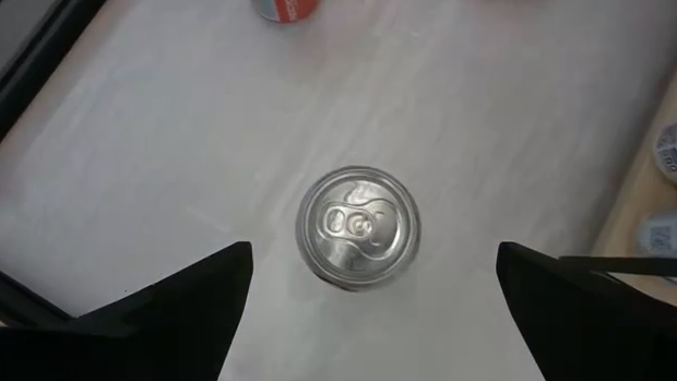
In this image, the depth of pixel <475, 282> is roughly twenty-eight centimetres.
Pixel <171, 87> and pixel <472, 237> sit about twenty-nine centimetres from each other.
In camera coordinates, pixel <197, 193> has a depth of thirty centimetres.
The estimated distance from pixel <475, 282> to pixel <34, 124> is forty centimetres.
